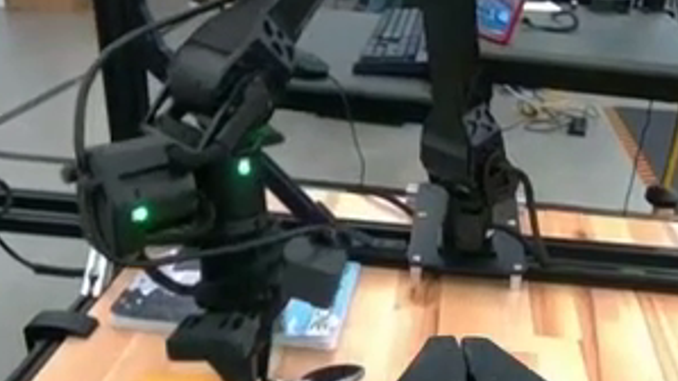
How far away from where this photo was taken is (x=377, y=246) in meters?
0.810

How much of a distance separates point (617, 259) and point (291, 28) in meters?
0.481

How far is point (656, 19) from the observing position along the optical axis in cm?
138.4

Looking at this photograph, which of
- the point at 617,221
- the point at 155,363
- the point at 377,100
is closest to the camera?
the point at 155,363

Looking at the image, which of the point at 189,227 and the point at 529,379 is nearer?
the point at 529,379

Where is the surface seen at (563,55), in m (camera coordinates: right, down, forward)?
(0.351, -0.209, 1.132)

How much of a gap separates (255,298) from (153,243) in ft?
0.295

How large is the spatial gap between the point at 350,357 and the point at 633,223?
439mm

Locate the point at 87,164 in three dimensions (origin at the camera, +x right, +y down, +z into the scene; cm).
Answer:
(-16.1, -1.6, 48.9)

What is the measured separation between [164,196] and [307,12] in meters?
0.166

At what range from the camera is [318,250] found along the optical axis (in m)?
0.572

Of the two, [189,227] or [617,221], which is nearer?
[189,227]

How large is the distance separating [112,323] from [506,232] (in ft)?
1.375

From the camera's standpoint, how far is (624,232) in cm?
86.9

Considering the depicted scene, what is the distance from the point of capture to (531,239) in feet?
2.745

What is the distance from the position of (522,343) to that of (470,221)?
154 mm

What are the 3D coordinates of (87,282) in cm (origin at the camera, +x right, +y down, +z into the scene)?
(-25.1, 9.4, 75.2)

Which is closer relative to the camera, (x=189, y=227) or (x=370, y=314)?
(x=189, y=227)

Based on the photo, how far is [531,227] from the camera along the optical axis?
85.2cm

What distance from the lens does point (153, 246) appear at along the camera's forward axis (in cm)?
51.9

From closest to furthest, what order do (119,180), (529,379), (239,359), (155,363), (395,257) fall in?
(529,379), (119,180), (239,359), (155,363), (395,257)

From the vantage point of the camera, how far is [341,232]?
2.718 feet

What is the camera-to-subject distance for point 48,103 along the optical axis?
3.940m
